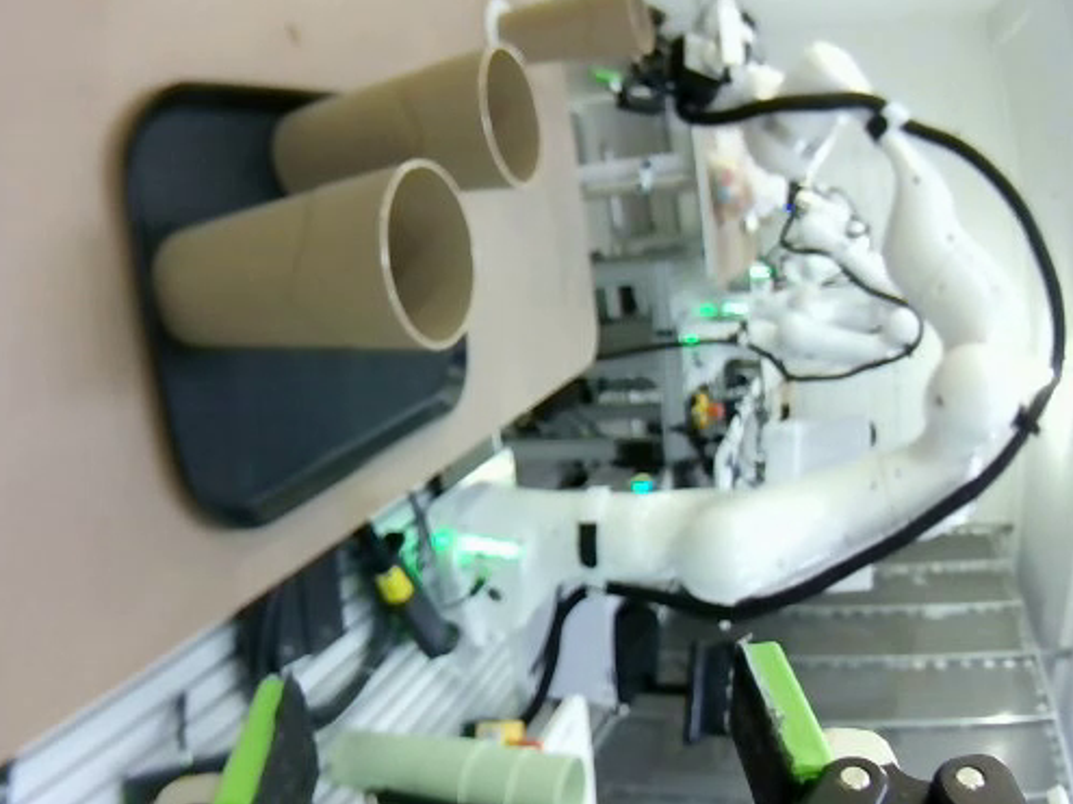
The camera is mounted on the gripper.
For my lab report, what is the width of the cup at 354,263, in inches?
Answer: 3
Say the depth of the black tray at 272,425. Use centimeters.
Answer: 49
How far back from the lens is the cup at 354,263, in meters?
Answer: 0.32
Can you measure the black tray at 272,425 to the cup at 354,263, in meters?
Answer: 0.19
